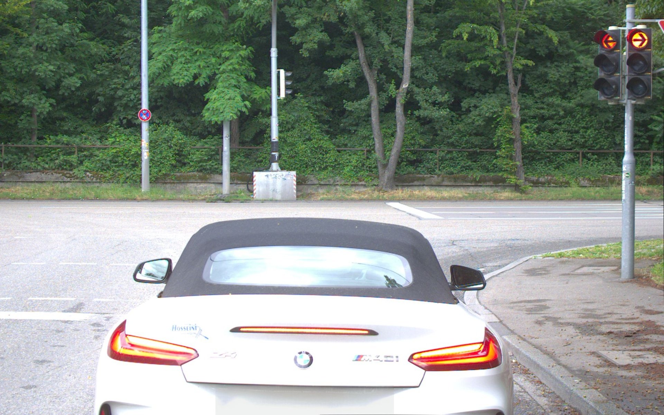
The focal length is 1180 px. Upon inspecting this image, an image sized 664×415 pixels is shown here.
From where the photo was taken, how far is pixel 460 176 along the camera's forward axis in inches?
1609

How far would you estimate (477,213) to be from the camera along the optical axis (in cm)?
3227

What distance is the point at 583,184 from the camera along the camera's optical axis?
133ft

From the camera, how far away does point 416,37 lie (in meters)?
40.7

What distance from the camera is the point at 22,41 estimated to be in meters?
40.7

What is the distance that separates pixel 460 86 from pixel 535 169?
3.99m

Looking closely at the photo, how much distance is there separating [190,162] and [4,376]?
32.7 metres

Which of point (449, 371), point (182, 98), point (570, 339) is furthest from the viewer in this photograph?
point (182, 98)

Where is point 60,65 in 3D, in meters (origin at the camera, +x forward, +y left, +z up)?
(40.20, 9.15, 4.63)

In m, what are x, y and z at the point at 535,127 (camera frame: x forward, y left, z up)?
(40.25, -7.00, 2.56)

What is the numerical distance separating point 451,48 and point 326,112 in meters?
5.00

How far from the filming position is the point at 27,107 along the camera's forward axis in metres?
41.6

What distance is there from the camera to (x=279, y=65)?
4472 centimetres

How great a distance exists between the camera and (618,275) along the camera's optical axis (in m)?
15.9

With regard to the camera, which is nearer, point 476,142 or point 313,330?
point 313,330

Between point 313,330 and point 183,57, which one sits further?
point 183,57

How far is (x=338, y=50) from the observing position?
44367 millimetres

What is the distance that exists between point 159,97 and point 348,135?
277 inches

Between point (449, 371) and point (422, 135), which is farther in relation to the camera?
point (422, 135)

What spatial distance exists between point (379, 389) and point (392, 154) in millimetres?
35874

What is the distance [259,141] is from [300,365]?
37.9m

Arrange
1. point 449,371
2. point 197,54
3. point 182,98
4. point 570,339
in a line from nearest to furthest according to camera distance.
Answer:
point 449,371 → point 570,339 → point 197,54 → point 182,98

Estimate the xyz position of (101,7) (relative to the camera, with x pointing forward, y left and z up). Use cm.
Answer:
(4433, 854, 729)
